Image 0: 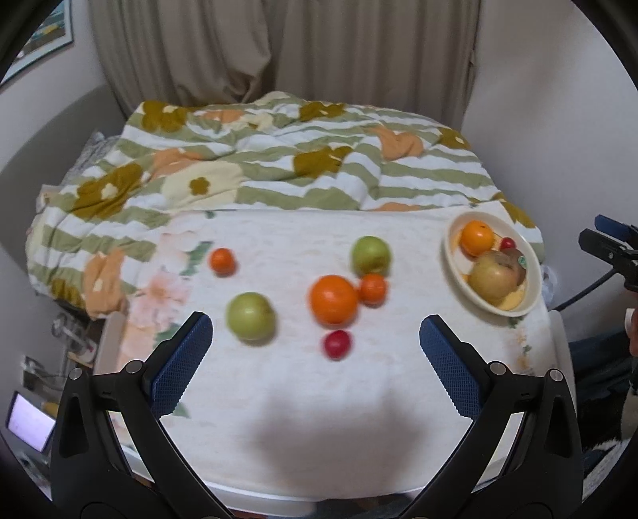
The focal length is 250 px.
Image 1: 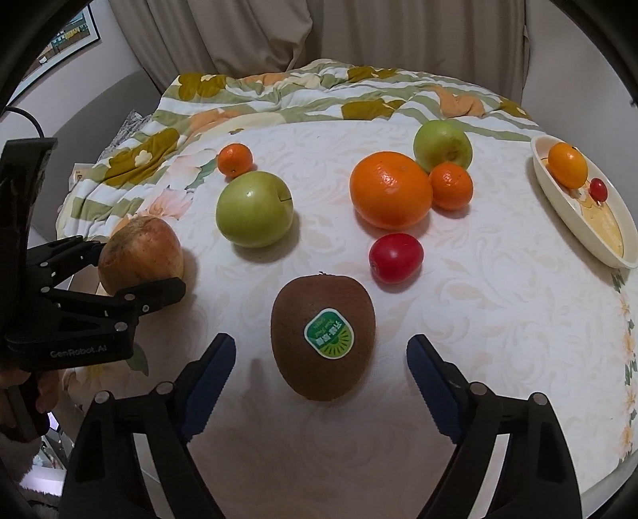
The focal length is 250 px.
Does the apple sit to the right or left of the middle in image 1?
left
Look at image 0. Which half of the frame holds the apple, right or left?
right
